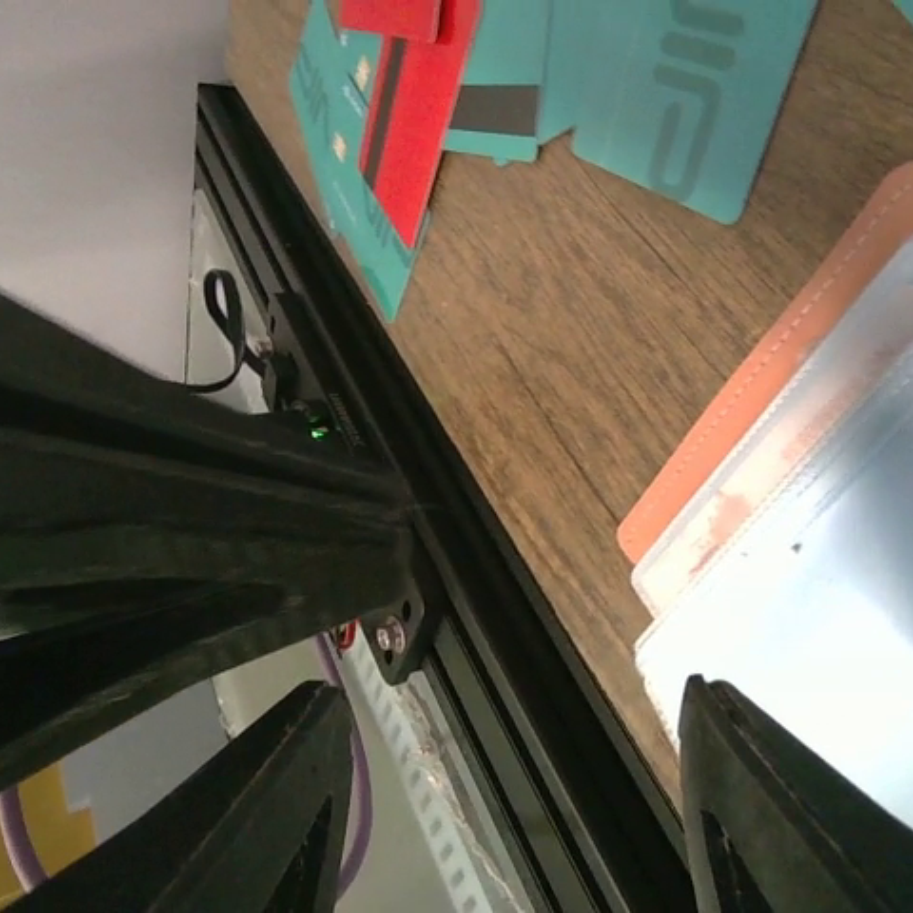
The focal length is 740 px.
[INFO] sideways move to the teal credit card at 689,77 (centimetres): right: 3.5
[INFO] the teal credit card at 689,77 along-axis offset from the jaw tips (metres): 0.099
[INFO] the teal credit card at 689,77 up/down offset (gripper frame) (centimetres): up: 7.8
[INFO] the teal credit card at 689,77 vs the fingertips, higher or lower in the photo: higher
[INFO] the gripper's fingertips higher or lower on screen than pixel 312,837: higher
